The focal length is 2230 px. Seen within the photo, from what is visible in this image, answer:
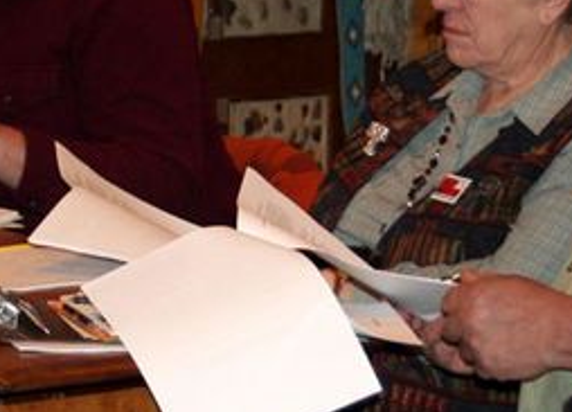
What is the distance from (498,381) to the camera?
8.46ft

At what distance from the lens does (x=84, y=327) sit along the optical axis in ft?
7.57

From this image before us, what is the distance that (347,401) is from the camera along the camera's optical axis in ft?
6.53

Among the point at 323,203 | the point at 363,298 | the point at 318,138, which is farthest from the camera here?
the point at 318,138

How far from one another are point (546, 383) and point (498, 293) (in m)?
0.16

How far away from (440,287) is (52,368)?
434 mm

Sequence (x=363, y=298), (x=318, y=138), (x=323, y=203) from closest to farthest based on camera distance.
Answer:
1. (x=363, y=298)
2. (x=323, y=203)
3. (x=318, y=138)

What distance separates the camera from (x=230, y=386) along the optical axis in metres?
1.97

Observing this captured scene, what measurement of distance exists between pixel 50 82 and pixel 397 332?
3.24ft

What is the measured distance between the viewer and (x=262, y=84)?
4.85 metres

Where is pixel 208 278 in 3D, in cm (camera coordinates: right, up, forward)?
(-7, -7, 212)

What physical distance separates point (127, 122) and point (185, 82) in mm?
119

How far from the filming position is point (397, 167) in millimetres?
3011

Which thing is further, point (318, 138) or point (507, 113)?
point (318, 138)

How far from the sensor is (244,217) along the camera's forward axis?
237 centimetres

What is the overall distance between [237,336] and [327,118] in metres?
3.00

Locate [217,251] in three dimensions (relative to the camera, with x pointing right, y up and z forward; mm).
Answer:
(-67, -44, 2167)

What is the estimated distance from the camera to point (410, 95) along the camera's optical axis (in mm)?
3054

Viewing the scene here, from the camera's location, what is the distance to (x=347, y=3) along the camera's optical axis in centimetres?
492

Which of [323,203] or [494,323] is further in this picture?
[323,203]

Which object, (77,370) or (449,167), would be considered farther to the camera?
(449,167)

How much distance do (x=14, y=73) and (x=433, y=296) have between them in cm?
108

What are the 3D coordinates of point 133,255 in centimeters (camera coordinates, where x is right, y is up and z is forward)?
(-17, -5, 242)
